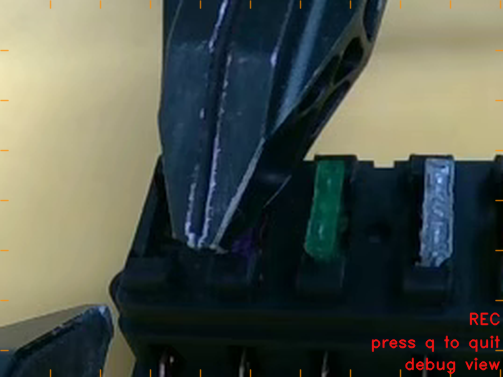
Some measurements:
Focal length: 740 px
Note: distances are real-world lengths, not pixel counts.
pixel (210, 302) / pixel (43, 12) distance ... 13.8 cm.
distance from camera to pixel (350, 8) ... 10.3 cm.
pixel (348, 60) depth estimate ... 11.3 cm.
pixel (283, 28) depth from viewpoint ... 9.9 cm.
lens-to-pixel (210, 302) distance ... 12.1 cm.
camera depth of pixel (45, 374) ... 7.9 cm.
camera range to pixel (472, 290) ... 11.6 cm.
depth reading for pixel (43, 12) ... 22.6 cm.
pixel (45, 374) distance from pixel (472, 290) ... 6.9 cm.
